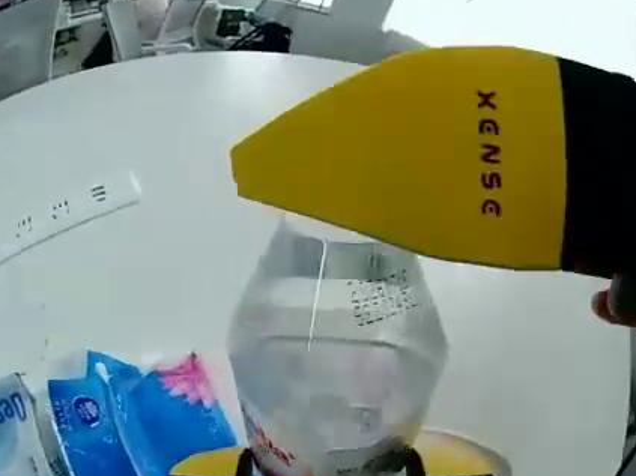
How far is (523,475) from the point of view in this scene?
0.517 feet

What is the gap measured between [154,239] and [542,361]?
0.378m

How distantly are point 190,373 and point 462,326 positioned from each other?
0.717ft

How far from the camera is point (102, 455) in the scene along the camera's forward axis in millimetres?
111

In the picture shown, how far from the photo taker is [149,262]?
22.4 centimetres

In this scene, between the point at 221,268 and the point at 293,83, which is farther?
the point at 293,83

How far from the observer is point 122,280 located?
0.208m

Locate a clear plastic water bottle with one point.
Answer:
(336, 370)

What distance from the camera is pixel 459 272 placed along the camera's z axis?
0.973 ft

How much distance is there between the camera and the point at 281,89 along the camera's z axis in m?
0.520

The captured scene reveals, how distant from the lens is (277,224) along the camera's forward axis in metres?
0.280

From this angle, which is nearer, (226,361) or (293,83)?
(226,361)

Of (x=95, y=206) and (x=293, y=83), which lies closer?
(x=95, y=206)

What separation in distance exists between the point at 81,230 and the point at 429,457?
30.2cm

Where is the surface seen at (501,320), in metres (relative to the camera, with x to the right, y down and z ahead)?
(0.178, 0.074, 0.265)

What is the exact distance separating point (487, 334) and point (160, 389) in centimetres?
26.5

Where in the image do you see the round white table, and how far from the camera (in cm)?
(178,114), 39.5 cm

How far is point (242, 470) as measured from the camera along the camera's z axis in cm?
7.9

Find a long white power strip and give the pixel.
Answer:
(27, 227)

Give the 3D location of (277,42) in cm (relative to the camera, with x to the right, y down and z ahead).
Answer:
(-32.2, -145.9, 202.8)
